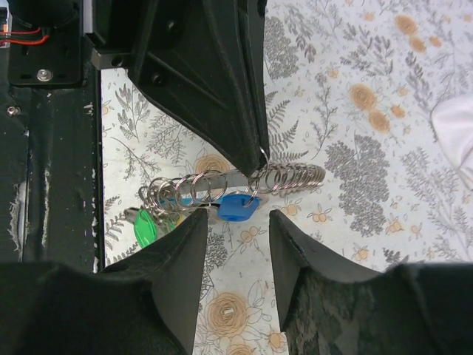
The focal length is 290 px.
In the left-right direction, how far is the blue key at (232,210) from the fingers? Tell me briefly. Should be 0.3 cm left.
